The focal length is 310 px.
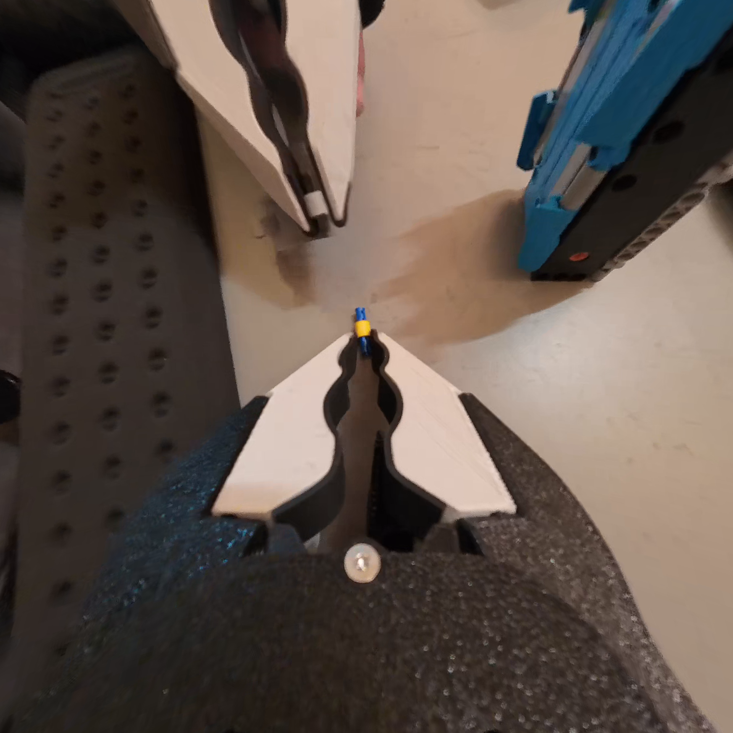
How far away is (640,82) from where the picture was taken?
71 millimetres

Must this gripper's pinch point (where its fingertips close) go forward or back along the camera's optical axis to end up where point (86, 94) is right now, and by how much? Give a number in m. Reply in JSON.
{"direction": "forward", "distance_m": 0.034}

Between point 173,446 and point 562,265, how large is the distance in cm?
19.0

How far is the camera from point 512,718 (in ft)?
0.122

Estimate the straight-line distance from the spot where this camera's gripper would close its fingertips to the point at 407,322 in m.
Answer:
0.023

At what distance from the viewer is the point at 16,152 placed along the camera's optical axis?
203 mm

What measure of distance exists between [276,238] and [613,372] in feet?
0.603

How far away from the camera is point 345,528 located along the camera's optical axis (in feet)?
0.448

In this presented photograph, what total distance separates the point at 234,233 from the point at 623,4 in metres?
0.175

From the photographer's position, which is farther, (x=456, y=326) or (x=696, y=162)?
(x=456, y=326)

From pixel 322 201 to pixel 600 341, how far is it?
0.139 metres

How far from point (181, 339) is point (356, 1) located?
0.456 feet

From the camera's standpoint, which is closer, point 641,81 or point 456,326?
point 641,81

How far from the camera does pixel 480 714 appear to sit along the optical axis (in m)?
0.037

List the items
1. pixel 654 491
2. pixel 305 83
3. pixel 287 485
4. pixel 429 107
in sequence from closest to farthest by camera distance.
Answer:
pixel 287 485 → pixel 305 83 → pixel 654 491 → pixel 429 107

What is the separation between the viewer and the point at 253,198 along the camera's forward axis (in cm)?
18.2

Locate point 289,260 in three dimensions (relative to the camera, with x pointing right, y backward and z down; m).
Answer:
(-0.043, -0.170, -0.059)

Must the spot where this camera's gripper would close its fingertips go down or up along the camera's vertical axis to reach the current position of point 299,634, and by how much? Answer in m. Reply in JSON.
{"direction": "down", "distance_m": 0.053}

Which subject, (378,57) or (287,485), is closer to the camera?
(287,485)

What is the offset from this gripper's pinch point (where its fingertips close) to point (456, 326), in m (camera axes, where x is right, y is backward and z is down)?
(0.046, -0.001, -0.005)

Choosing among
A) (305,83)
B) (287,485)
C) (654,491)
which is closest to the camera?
(287,485)

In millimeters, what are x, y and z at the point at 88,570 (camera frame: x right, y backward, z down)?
(-111, -123, 81)

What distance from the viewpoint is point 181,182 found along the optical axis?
0.171 m

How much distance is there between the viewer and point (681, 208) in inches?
4.07

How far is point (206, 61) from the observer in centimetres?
10.0

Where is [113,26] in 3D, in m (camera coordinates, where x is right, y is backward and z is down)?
(-0.152, -0.184, -0.204)

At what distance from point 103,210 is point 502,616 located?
234mm
